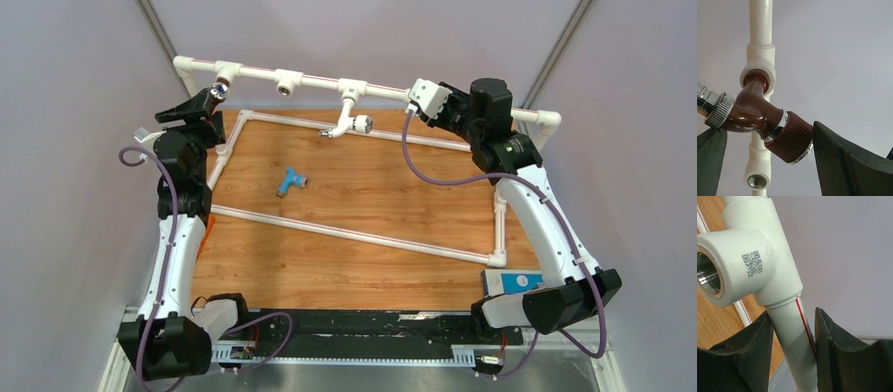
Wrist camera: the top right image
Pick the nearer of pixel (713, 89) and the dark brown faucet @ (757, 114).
the dark brown faucet @ (757, 114)
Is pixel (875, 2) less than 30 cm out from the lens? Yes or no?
no
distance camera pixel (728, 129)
around 12.1 cm
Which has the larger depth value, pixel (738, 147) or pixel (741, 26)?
pixel (738, 147)
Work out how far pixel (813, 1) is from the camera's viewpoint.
around 46.6 cm
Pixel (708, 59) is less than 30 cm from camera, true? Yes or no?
no
